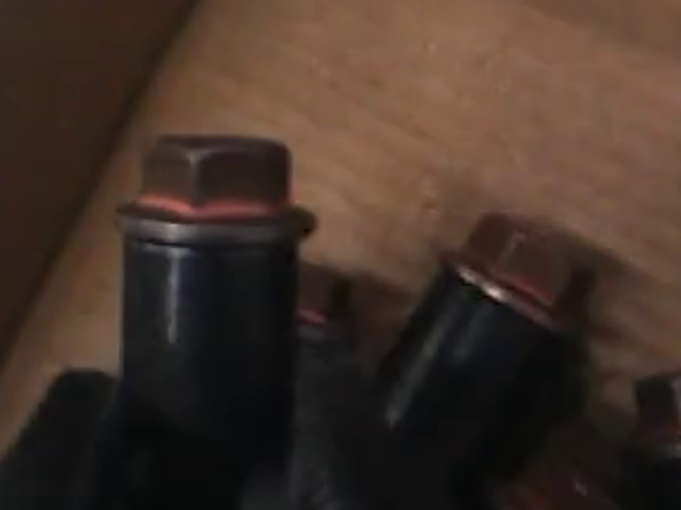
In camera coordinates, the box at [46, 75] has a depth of 0.162 m.
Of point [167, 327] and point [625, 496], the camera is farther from point [625, 496].
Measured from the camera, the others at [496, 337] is 0.150 m away.
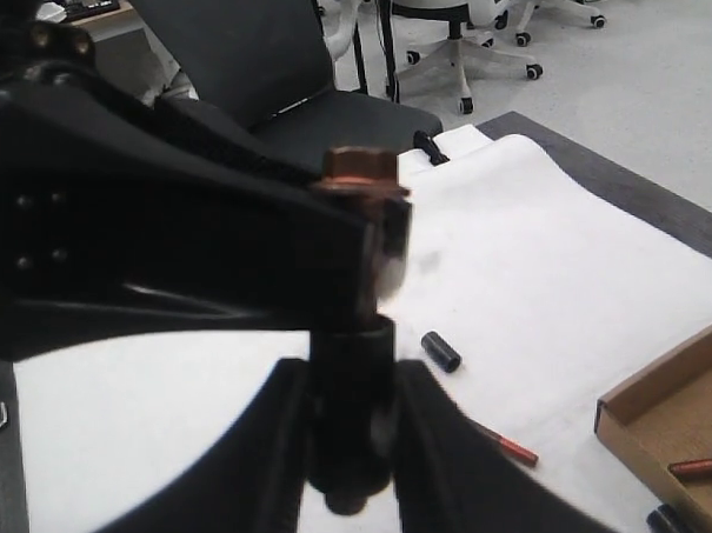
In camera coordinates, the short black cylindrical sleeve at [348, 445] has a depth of 0.109 m.
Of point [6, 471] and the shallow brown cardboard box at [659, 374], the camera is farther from point [6, 471].
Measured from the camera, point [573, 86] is 2.358 m away.
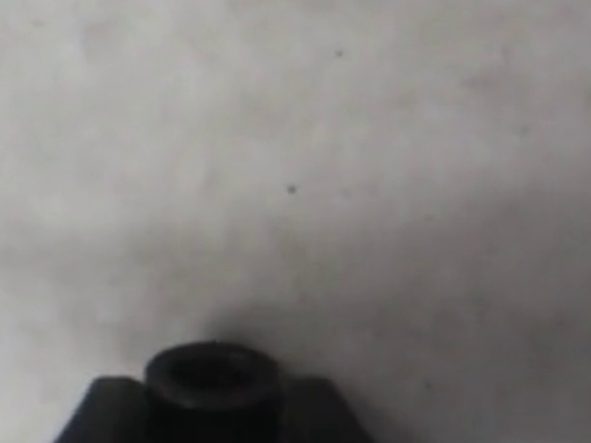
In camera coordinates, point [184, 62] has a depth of 0.113 m.
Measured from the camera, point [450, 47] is 0.103 m away.
